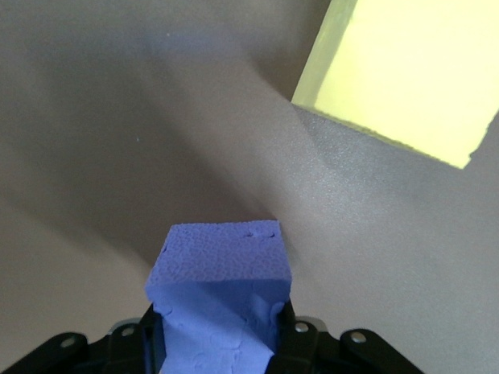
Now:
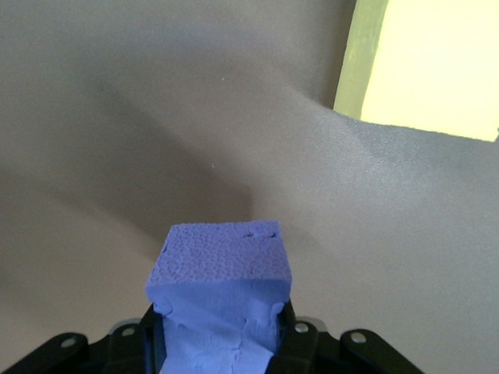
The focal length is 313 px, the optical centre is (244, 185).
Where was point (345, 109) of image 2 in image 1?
[302, 98]
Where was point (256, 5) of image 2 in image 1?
out of view
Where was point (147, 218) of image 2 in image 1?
[44, 187]
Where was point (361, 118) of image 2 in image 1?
[315, 106]
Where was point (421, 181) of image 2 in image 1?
[372, 205]
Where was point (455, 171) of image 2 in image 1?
[410, 201]
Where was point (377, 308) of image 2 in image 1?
hidden
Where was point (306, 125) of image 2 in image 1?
[256, 114]
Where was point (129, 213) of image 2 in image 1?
[22, 177]
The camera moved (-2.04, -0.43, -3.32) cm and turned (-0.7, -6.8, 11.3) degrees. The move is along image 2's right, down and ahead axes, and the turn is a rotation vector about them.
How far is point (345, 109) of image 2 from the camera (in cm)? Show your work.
Match in image 1: (302, 98)
Lens distortion: small
Without the rotation = (302, 98) rotated by (0.7, 6.8, -11.3) degrees = (322, 78)
Parallax in y = 78 − 109 = -31 px
Pixels from centre = 78 − 185 = -107 px
Depth = (focal length × move down − pixels from centre × move ahead) ÷ parallax = (313 × (-0.43) − (-107) × (-3.32)) ÷ (-31) = (-134.59 − 355.24) ÷ (-31) = -489.83 ÷ (-31) = 15.8 cm
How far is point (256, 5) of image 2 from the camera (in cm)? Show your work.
Match in image 1: out of view, so can't triangulate
Estimated depth ≈ 17.6 cm
